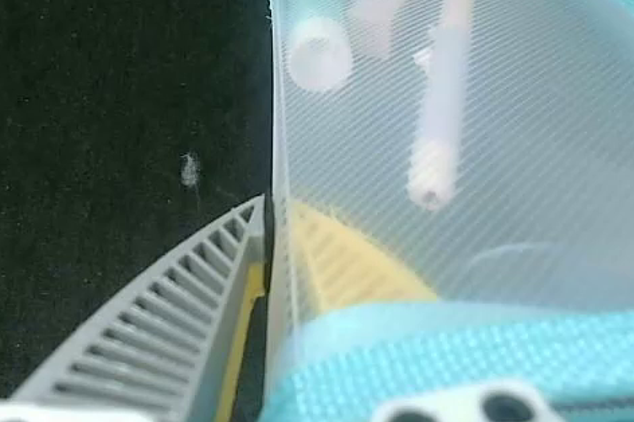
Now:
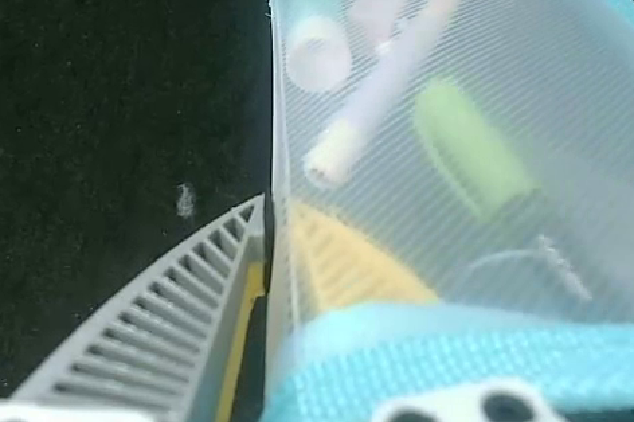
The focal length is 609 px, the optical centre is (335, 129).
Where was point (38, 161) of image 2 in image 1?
[45, 131]
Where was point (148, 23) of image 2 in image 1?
out of view
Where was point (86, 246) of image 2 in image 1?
[94, 214]
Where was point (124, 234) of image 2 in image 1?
[130, 202]
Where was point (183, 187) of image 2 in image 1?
[187, 157]
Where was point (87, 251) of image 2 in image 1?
[95, 219]
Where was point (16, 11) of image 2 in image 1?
out of view
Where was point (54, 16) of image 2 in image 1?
out of view
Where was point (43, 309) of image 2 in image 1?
[53, 274]
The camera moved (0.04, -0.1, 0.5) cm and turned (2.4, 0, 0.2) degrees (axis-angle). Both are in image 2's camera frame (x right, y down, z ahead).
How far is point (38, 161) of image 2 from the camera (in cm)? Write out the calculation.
In image 1: (45, 131)
Lens distortion: small
With the camera's turn undone = (45, 131) rotated by (-2.4, 0, -0.2) degrees = (45, 158)
Disparity in x = 45 - 38 = 7 px, too small to triangulate
Depth ≈ 23.8 cm
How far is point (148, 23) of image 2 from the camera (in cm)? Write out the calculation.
In image 1: out of view, so can't triangulate
Depth ≈ 24.7 cm
